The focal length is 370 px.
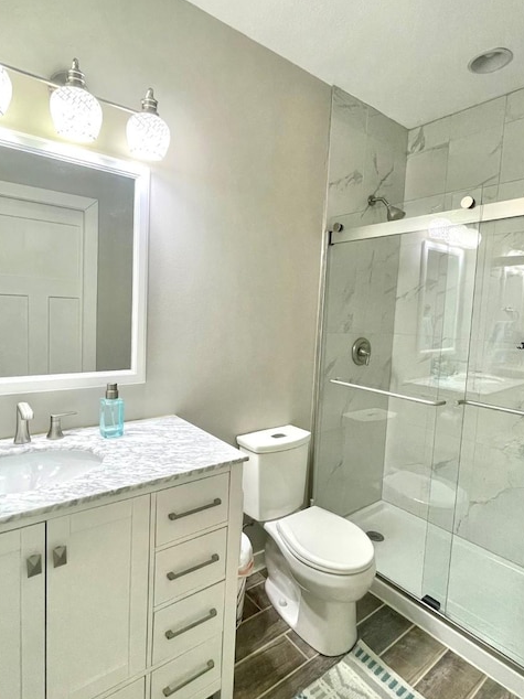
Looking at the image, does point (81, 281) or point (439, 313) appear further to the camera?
point (439, 313)

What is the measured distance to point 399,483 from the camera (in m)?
2.38

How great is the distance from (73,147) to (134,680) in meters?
1.65

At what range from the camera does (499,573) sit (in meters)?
1.99

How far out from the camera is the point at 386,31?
5.15 feet

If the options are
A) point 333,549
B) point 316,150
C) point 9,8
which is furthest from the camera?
point 316,150

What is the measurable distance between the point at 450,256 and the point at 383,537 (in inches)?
64.1

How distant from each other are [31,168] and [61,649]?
1387 millimetres

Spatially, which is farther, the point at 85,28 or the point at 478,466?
the point at 478,466

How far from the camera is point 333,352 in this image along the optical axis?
7.11 feet

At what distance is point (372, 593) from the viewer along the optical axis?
6.21 ft

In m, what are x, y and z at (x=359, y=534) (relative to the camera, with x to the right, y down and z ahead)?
(0.42, 0.80, 1.65)

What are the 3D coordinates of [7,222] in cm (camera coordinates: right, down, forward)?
(-83, -42, 119)

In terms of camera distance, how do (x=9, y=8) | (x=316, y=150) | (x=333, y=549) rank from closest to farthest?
(x=9, y=8)
(x=333, y=549)
(x=316, y=150)

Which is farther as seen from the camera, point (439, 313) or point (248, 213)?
point (439, 313)

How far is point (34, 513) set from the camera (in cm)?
83

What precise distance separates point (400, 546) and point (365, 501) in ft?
1.14

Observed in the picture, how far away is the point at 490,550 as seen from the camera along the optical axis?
2111mm

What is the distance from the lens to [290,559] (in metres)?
1.57

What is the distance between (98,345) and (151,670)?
3.36ft

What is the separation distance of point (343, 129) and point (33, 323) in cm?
183

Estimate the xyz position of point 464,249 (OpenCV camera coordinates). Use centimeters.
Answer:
(104, -51, 192)

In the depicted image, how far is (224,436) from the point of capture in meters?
1.77
